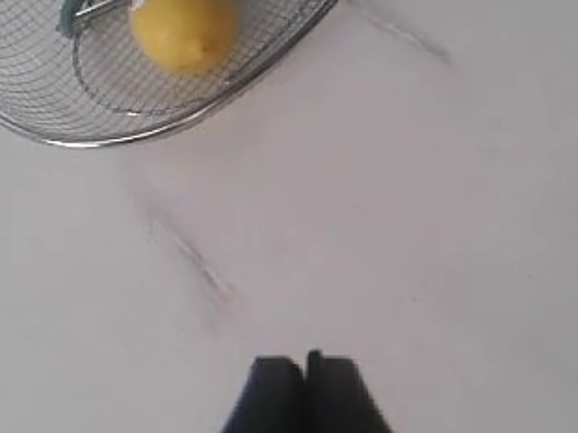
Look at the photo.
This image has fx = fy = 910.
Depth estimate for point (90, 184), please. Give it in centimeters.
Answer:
51.9
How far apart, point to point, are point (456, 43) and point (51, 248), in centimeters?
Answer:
25.1
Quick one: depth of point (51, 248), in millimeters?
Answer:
505
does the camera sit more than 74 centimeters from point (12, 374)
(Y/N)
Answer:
N
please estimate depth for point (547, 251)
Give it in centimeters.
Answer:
44.6
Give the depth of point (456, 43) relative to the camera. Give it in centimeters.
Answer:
50.6
